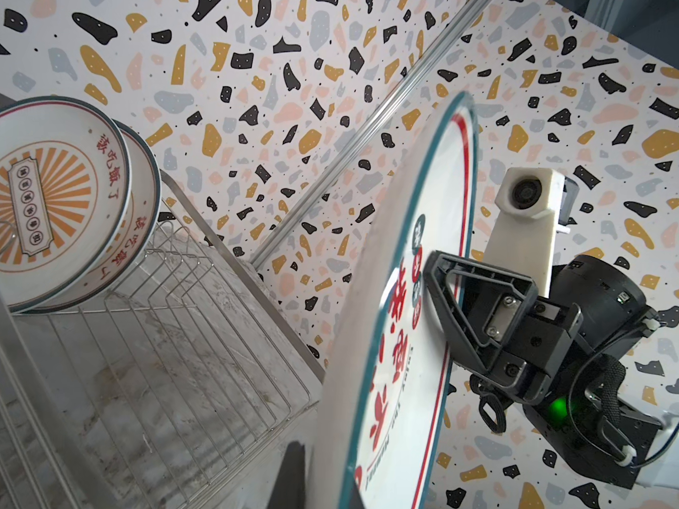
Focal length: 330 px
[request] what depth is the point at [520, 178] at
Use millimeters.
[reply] roughly 255 millimeters
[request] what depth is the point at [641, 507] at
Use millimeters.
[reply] roughly 604 millimeters
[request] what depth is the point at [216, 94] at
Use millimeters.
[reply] roughly 597 millimeters
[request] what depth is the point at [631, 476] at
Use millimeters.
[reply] roughly 278 millimeters
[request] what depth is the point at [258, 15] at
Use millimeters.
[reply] roughly 568 millimeters
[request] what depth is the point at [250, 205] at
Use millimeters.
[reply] roughly 821 millimeters
